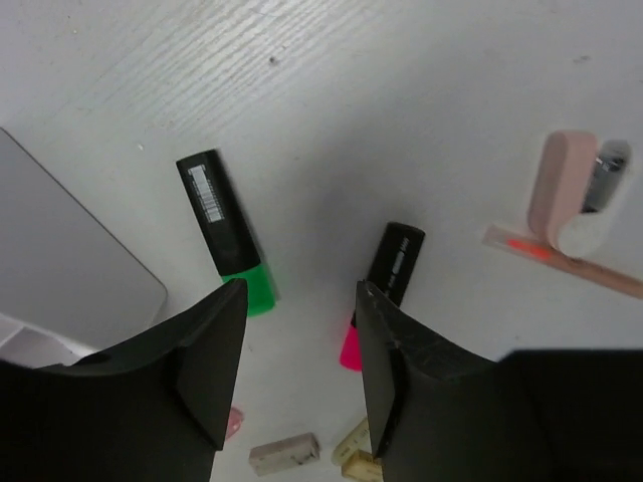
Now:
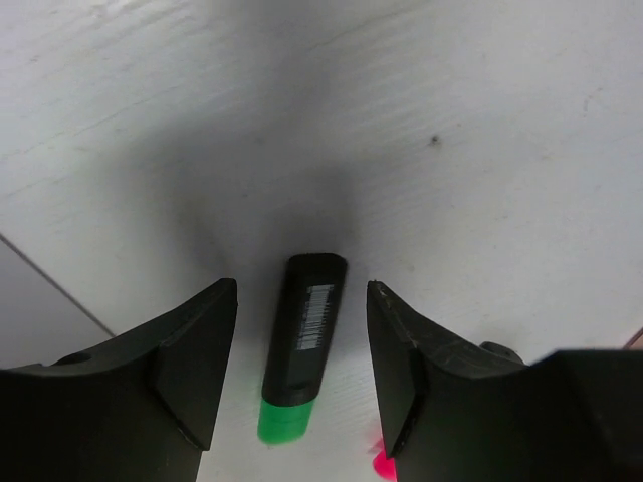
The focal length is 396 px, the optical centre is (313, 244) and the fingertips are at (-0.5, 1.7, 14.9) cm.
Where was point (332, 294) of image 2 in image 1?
[207, 172]
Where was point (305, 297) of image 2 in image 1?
[190, 178]
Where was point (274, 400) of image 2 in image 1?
[224, 271]
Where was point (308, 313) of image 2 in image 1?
[199, 190]
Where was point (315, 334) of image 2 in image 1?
[215, 207]
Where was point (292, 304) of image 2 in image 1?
[189, 188]
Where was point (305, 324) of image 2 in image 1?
[203, 199]
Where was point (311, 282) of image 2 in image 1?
[188, 167]
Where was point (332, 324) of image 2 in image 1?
[230, 198]
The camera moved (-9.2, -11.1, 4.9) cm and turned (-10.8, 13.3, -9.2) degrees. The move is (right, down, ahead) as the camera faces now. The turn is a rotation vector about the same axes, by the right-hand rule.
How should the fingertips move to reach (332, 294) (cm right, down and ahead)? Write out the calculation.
Same point in image 1: (207, 172)
Lens distortion: small
Without the rotation = (207, 172) rotated by (10.8, -13.3, 9.2) degrees = (112, 53)
Shift in y = 53 − 294 = -241 px
Pixels from centre = 53 − 244 = -191 px
Depth = (focal length × move down − pixels from centre × move ahead) ÷ shift = (396 × (-11.1) − (-191) × 4.9) ÷ (-241) = (-4395.6 − (-935.9)) ÷ (-241) = -3459.7 ÷ (-241) = 14.4 cm
Right of the camera = (x − centre x) × depth ÷ focal length = (332 − 313) × 14.4 ÷ 396 = 0.7 cm
Down from the camera = (y − centre y) × depth ÷ focal length = (294 − 244) × 14.4 ÷ 396 = 1.8 cm
From the fingertips = (right, down, depth) − fingertips = (0.7, 1.8, 14.4) − (-0.5, 1.7, 14.9) = (1.2, 0.1, -0.5) cm
Would the fingertips close on that exact spot? yes
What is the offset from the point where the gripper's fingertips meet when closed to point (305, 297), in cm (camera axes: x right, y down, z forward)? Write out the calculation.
Same point in image 1: (190, 178)
Lens distortion: small
Without the rotation = (190, 178) rotated by (10.8, -13.3, 9.2) degrees = (90, 55)
Shift in y = 55 − 297 = -242 px
Pixels from centre = 55 − 244 = -189 px
Depth = (focal length × move down − pixels from centre × move ahead) ÷ shift = (396 × (-11.1) − (-189) × 4.9) ÷ (-242) = (-4395.6 − (-926.1)) ÷ (-242) = -3469.5 ÷ (-242) = 14.3 cm
Right of the camera = (x − centre x) × depth ÷ focal length = (305 − 313) × 14.3 ÷ 396 = -0.3 cm
Down from the camera = (y − centre y) × depth ÷ focal length = (297 − 244) × 14.3 ÷ 396 = 1.9 cm
From the fingertips = (right, down, depth) − fingertips = (-0.3, 1.9, 14.3) − (-0.5, 1.7, 14.9) = (0.2, 0.2, -0.6) cm
Would the fingertips close on that exact spot? yes
